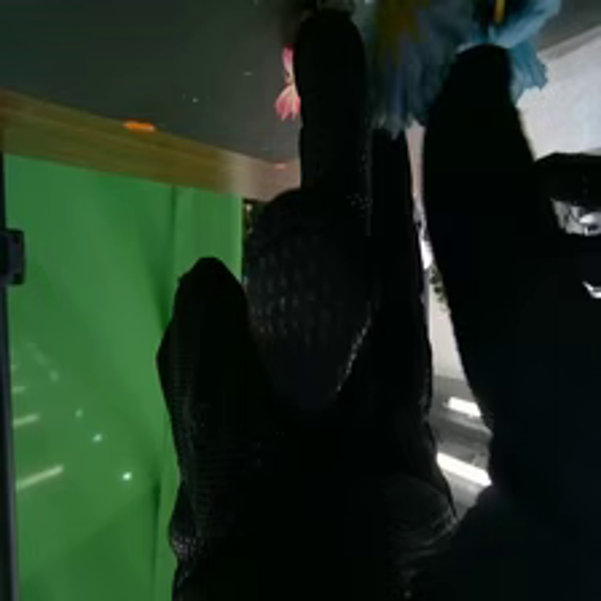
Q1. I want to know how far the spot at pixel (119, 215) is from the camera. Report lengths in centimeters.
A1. Depth: 105.6 cm.

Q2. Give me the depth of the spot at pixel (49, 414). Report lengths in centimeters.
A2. Depth: 90.5 cm.

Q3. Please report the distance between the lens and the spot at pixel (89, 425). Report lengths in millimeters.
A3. 994 mm.

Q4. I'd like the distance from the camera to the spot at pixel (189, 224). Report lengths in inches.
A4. Maybe 51.3 in.

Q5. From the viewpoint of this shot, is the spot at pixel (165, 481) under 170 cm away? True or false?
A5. true

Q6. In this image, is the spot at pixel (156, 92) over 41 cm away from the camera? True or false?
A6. false

